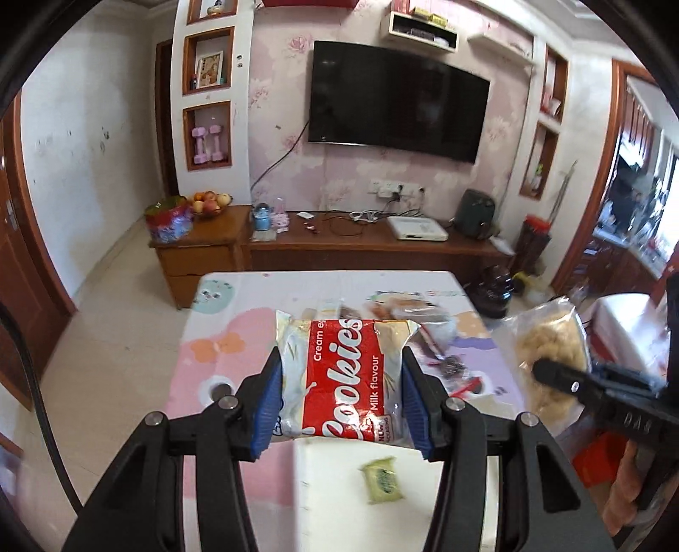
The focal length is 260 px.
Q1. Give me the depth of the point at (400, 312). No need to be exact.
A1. About 0.5 m

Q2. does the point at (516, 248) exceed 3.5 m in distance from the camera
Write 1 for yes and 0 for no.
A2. 0

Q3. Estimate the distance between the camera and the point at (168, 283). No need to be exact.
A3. About 1.2 m

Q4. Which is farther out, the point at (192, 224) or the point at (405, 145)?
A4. The point at (405, 145)

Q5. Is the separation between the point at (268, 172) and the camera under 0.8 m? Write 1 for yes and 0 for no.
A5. 0

